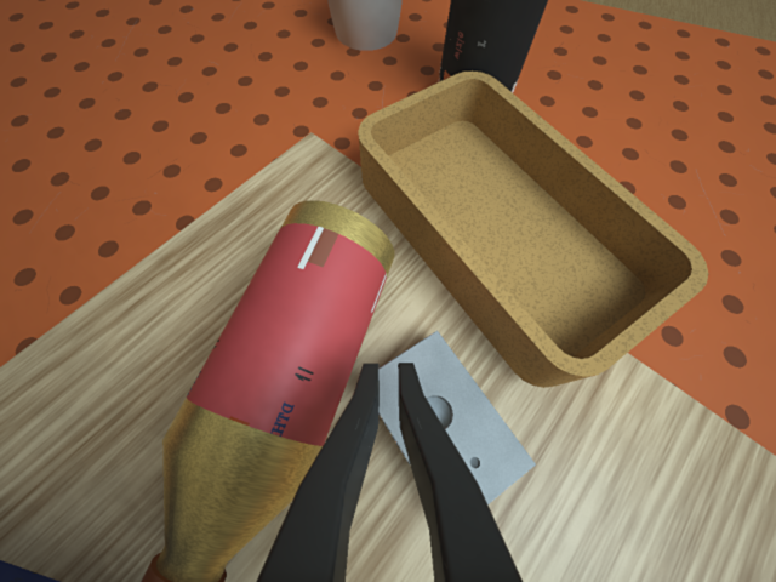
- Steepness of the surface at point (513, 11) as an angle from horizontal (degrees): 90
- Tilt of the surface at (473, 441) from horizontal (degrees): 0
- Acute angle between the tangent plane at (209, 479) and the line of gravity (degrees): 60
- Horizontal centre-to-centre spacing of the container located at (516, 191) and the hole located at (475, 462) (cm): 15.1
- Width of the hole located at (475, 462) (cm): 0.5
